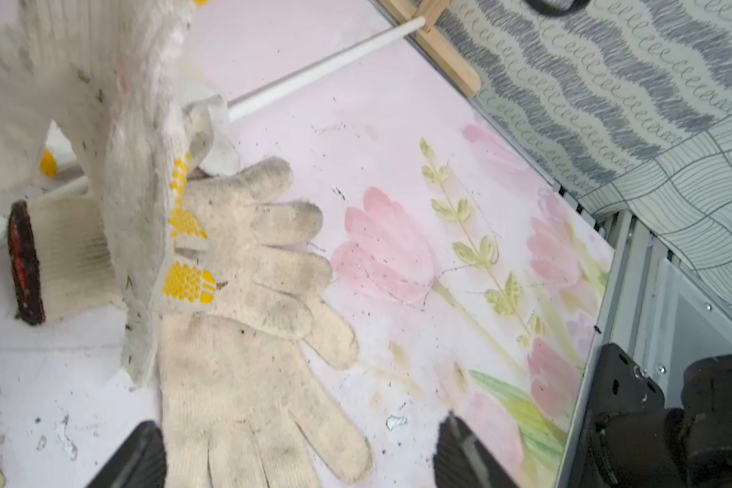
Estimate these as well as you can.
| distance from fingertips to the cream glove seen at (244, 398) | 8.4in |
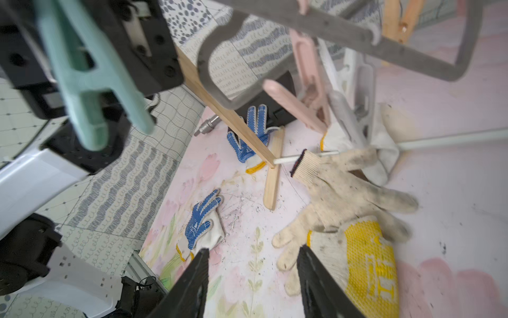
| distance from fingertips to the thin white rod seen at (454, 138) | 14.7in |
